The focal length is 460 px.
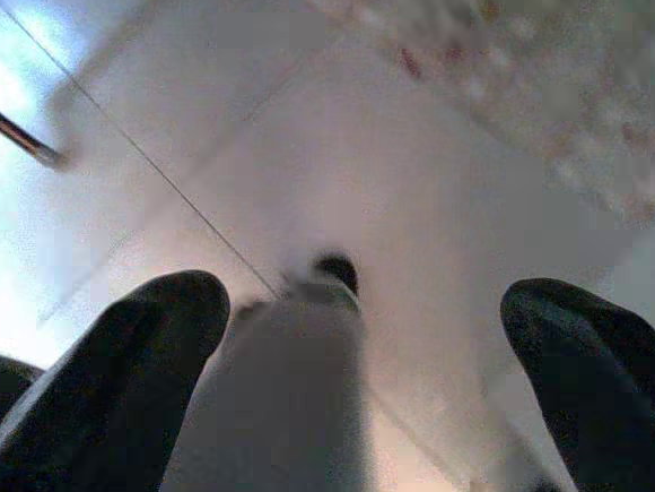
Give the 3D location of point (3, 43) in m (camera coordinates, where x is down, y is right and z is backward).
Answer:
(-0.295, -0.472, -0.655)

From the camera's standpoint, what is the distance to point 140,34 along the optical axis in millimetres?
642

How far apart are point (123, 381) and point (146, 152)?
2.111 ft

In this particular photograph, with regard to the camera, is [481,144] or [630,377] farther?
[481,144]

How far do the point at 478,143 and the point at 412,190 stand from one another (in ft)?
0.361

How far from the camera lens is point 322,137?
2.056ft

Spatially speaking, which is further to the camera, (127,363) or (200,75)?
(200,75)

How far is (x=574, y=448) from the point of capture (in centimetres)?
7.9

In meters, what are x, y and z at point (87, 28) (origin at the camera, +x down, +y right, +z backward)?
(-0.312, -0.346, -0.647)

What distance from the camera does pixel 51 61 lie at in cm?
65.1

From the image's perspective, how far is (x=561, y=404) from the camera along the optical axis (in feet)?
0.269

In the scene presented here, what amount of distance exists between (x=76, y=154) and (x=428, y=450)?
2.131 feet

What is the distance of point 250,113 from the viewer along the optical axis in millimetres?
633

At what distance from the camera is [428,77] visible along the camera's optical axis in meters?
0.621

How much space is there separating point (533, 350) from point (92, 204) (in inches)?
26.82

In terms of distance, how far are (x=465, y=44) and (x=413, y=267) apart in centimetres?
31.2

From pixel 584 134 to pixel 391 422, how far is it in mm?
470

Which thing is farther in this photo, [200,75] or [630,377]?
[200,75]

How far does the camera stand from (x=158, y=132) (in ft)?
2.107

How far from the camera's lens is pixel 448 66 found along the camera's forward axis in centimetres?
61.9

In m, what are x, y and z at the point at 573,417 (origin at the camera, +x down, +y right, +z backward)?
(0.030, 0.042, -0.079)
